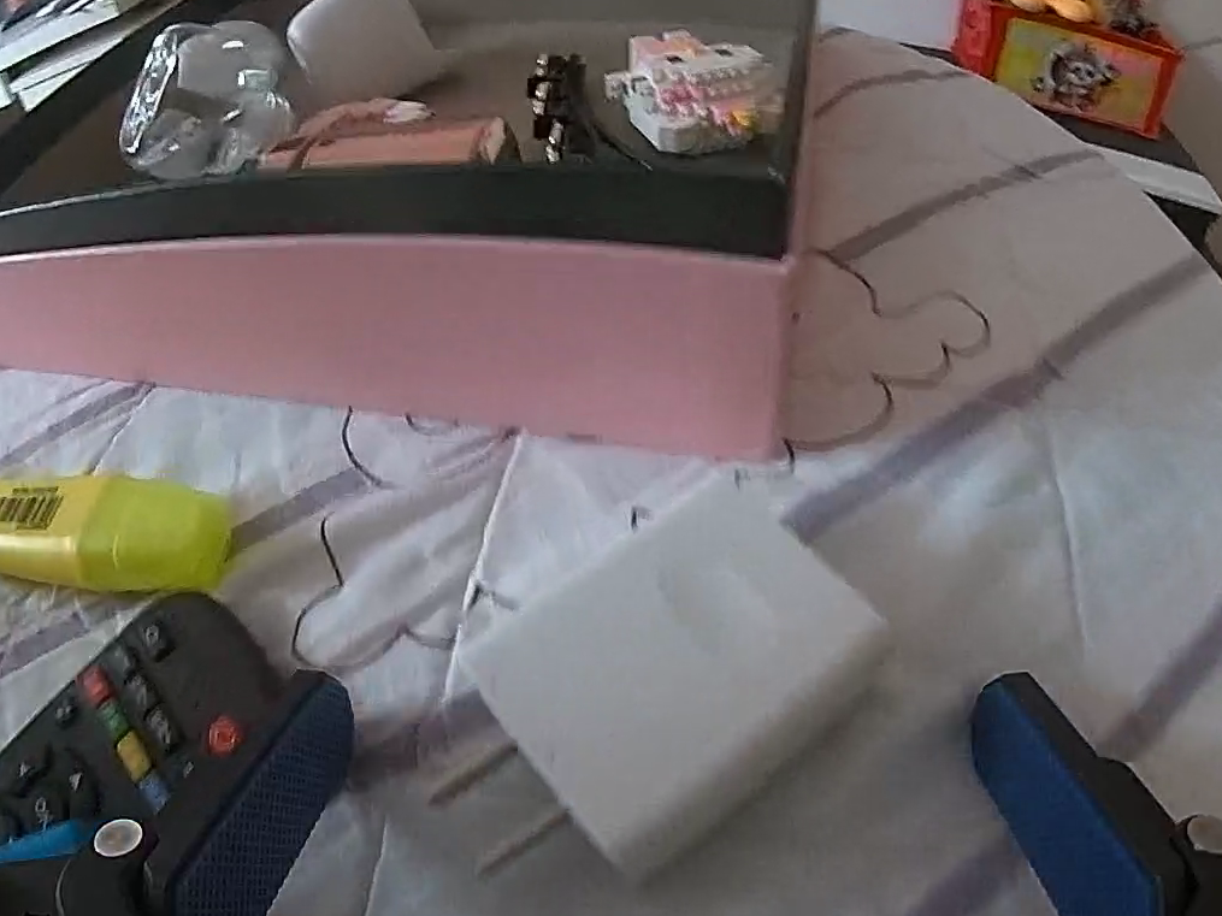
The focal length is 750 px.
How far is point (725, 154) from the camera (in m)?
0.190
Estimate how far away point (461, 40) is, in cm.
27.6
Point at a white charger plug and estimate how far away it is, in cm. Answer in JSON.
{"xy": [673, 679], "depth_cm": 9.1}
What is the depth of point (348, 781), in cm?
10.2
